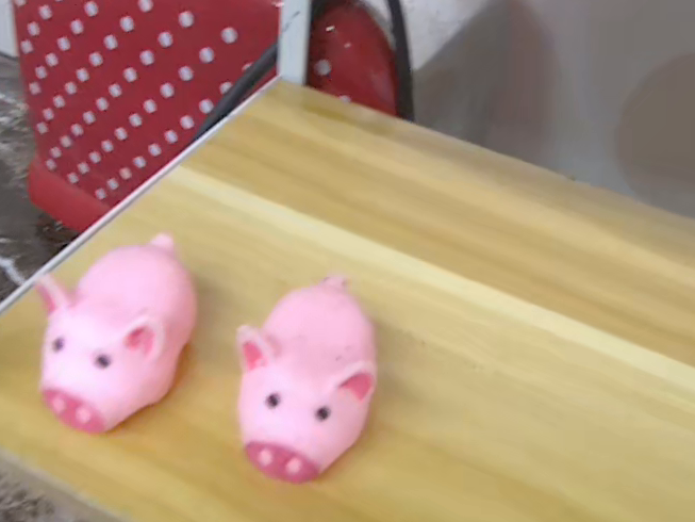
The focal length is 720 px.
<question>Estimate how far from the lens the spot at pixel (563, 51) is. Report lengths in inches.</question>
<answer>19.5 inches.</answer>
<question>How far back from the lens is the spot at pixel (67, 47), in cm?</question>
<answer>39.2 centimeters.</answer>
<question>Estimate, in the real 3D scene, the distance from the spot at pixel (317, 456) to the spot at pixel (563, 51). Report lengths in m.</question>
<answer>0.406 meters.</answer>
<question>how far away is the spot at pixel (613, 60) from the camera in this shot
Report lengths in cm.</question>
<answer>48.5 centimeters.</answer>
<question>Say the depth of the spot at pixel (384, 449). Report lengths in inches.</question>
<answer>6.9 inches.</answer>
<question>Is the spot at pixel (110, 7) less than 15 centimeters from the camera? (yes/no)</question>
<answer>No.</answer>
